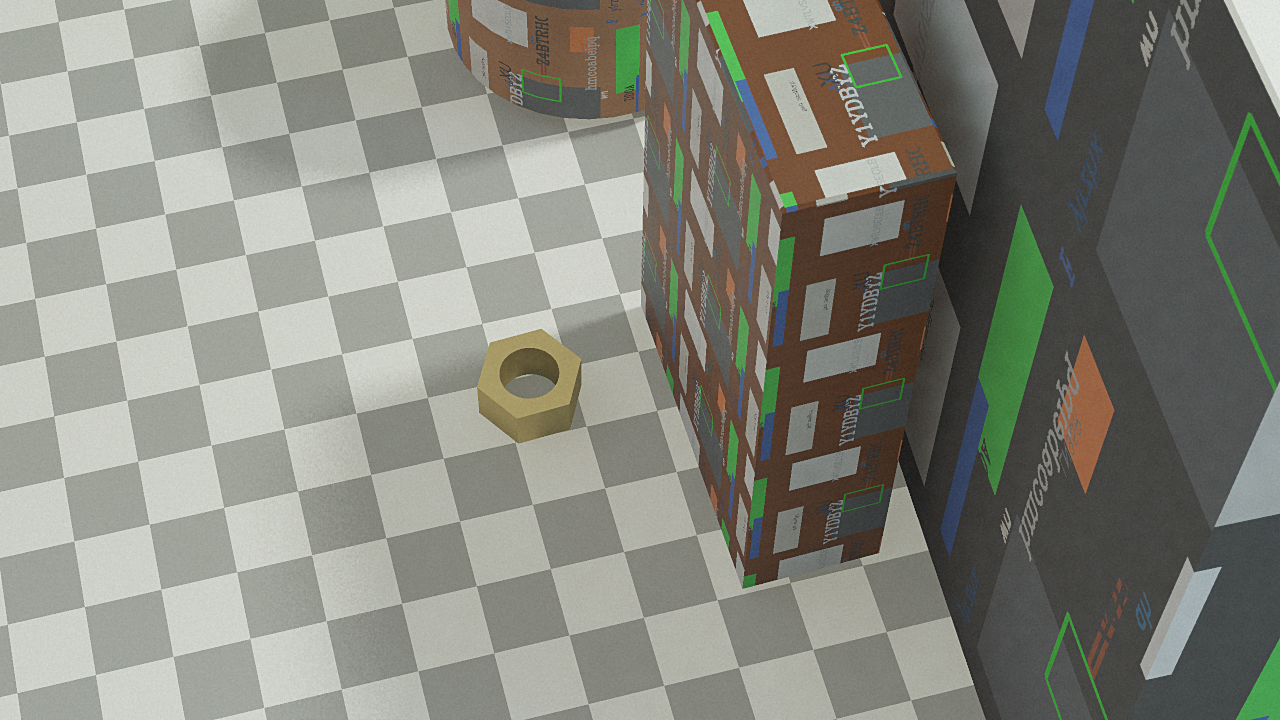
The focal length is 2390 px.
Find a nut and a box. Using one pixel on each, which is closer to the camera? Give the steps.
Nut: at (525, 361), depth ≈ 66.1 cm
Box: at (789, 263), depth ≈ 50.5 cm
Depths: 50.5 < 66.1
Closer to the camera: box
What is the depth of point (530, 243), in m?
0.690
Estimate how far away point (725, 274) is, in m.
0.557
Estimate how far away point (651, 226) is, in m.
0.634
